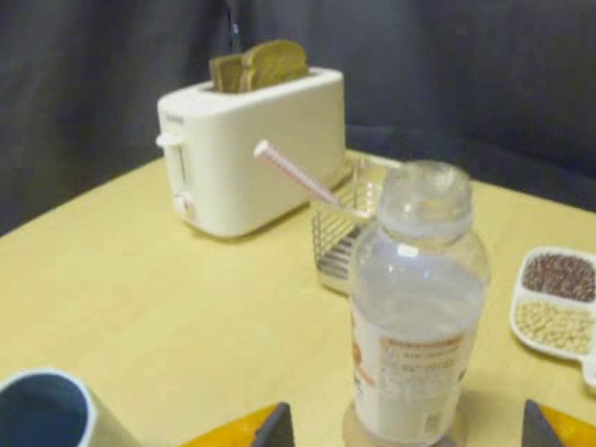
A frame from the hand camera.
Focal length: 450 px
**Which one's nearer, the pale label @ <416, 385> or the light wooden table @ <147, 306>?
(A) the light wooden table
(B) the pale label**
B

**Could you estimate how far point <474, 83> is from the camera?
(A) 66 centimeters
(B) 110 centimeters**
A

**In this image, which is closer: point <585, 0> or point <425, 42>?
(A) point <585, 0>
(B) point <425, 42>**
A

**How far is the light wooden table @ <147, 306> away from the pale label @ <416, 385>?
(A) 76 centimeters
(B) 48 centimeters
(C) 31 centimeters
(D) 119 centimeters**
C

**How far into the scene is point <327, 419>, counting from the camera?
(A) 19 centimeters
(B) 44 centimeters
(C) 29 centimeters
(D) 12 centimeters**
C

